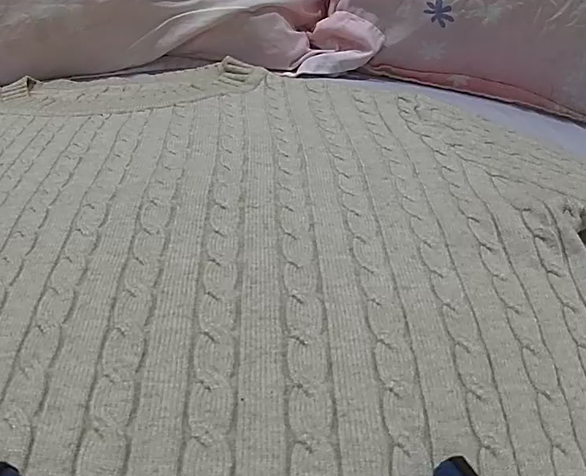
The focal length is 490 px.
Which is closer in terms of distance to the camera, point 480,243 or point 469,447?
point 469,447

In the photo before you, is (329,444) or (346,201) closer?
(329,444)

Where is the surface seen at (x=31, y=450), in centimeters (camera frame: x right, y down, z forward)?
(-6.7, 5.3, 10.6)

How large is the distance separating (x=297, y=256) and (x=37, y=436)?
108mm

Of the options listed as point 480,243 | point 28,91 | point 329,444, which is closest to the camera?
point 329,444

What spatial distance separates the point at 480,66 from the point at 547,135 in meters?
0.10

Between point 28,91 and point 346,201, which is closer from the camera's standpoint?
point 346,201

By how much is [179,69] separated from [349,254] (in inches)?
11.71

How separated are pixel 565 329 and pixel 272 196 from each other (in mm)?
131

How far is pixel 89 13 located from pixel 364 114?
10.37 inches

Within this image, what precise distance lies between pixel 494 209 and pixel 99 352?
0.18 metres

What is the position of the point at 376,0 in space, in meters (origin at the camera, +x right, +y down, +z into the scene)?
(0.082, -0.221, 0.415)

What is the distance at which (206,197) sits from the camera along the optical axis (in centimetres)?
20.9

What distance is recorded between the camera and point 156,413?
0.12m

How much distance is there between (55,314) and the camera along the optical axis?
0.480ft

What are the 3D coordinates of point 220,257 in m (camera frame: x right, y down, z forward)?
(-0.026, 0.007, 0.176)

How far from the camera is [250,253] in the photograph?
0.18 meters

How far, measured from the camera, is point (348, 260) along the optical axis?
180 millimetres

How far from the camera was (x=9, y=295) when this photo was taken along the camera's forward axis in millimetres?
152

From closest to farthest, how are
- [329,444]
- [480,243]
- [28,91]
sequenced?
[329,444] → [480,243] → [28,91]

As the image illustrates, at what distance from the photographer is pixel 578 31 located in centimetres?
38.6

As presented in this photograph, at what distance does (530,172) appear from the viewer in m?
0.26

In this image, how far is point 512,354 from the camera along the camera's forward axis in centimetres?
14.8
